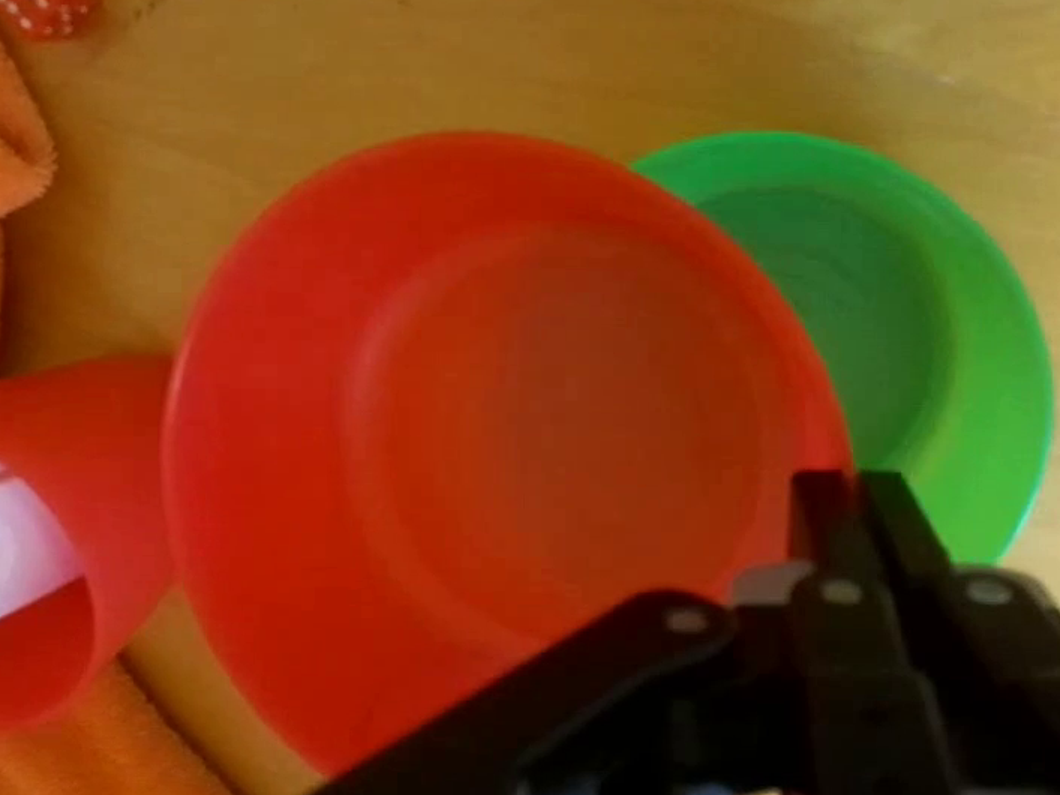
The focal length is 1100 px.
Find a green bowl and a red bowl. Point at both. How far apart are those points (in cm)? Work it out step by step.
Green bowl: at (1006, 395), depth ~ 24.5 cm
Red bowl: at (562, 410), depth ~ 21.3 cm
Difference in the image plane ~ 9.7 cm
Depth difference = 24.5 - 21.3 = 3.2 cm
Distance = sqrt(difference in the image plane**2 + depth difference**2) = sqrt(9.7**2 + 3.2**2) = 10.2 cm
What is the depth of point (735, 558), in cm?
21.3
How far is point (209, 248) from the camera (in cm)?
29.5
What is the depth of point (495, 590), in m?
0.221
